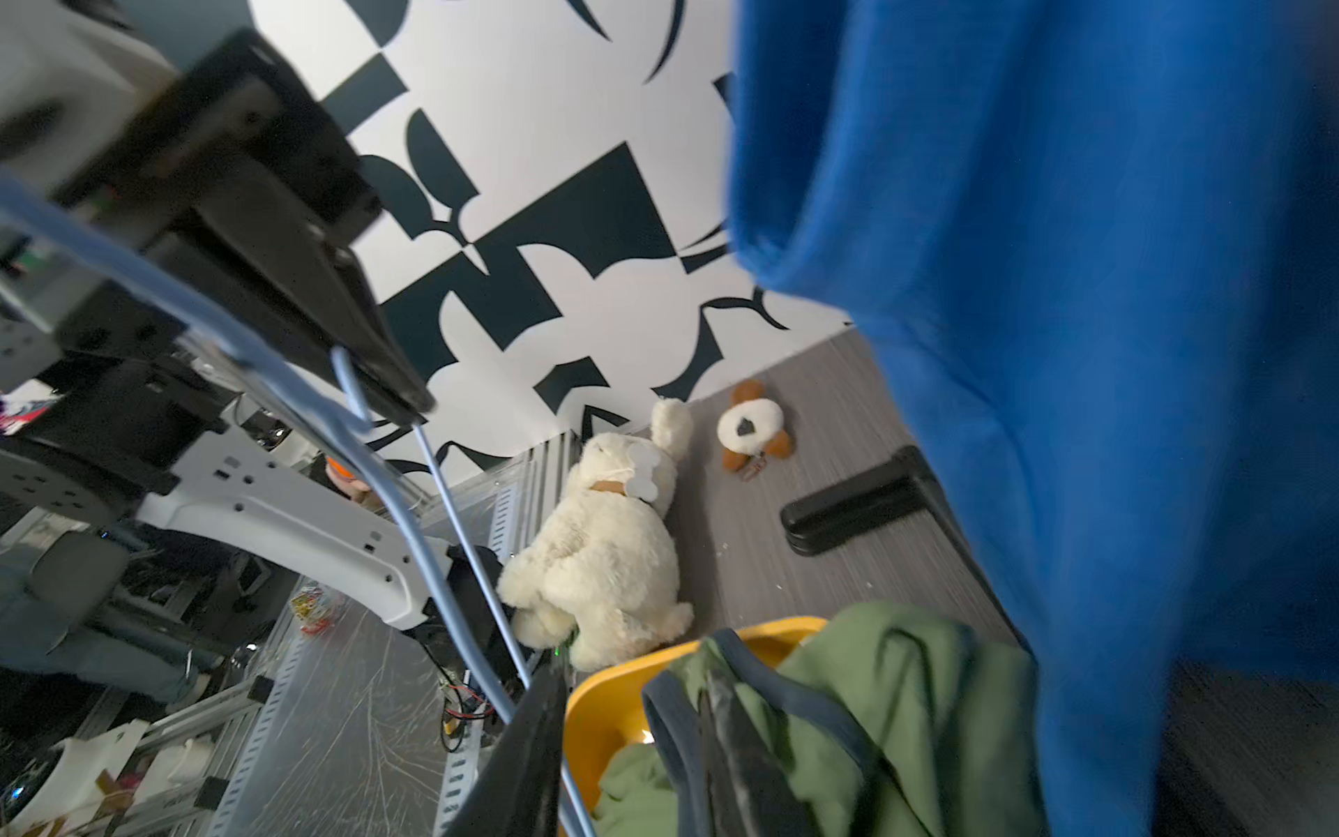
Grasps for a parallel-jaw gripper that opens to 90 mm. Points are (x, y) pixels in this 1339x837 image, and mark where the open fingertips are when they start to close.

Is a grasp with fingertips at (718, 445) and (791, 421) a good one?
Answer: Yes

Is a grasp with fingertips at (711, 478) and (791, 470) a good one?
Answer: No

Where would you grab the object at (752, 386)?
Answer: [[715, 438], [789, 409]]

